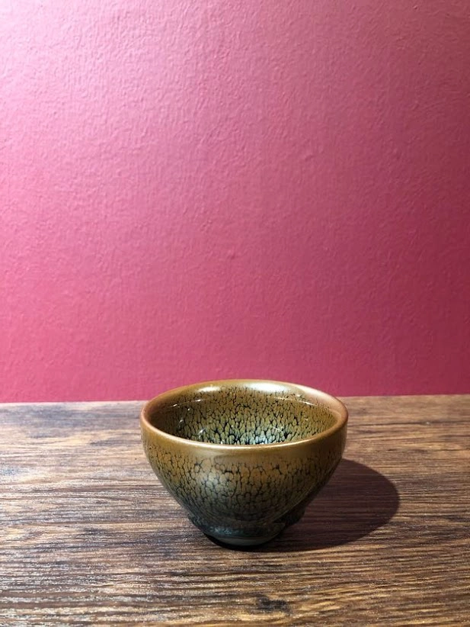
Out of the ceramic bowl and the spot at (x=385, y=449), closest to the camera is the ceramic bowl.
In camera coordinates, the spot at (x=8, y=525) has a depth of 40.1 cm.
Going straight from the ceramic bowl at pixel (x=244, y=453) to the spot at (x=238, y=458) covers 0.3 cm.
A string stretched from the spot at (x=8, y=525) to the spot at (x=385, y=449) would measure 21.0 cm.
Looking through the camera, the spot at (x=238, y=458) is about 35.8 cm away.
